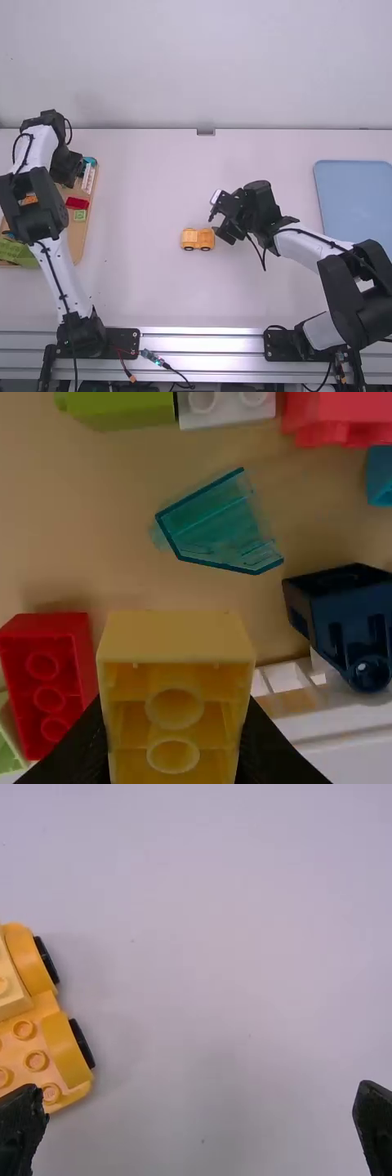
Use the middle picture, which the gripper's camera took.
Relative to the jaws, the side-to-side position of the dark blue block at pixel 350,622 is 0.062 metres right.
The left/right displacement of the red block at pixel 48,678 relative to the tool tip is 0.048 metres left.
In its own frame, the gripper should go toward the yellow block at pixel 175,638 by 0.002 metres right and 0.032 metres up.
To line up on the dark blue block at pixel 350,622, the camera view shows the gripper should go up.
Relative to the camera, the dark blue block at pixel 350,622 sits at a depth of 0.107 metres.
